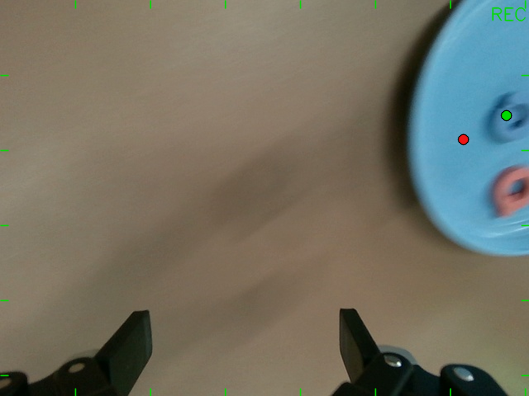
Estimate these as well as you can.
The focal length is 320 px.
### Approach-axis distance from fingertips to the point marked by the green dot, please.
~64 millimeters

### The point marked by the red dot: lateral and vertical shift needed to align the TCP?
right by 148 millimeters and up by 94 millimeters

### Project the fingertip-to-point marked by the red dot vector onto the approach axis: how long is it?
~65 millimeters

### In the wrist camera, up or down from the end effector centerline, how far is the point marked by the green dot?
up by 110 millimeters

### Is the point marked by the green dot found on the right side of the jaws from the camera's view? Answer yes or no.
yes

